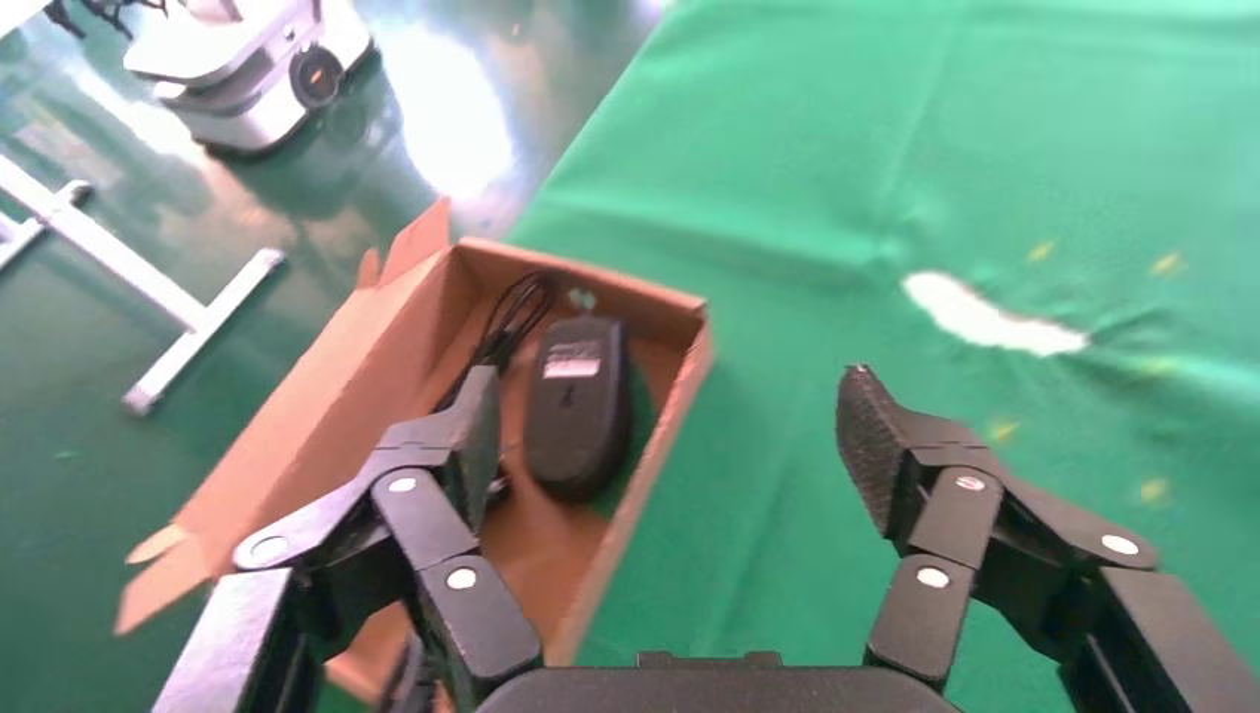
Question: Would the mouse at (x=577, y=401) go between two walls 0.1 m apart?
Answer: yes

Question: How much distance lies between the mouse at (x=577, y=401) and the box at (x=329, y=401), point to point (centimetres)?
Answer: approx 15.2 cm

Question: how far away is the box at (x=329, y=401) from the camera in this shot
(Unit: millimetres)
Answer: 375 mm from the camera.

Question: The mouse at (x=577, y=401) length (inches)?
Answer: Approximately 4.0 in.

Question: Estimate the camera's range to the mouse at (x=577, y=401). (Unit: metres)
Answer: That's 0.340 m.

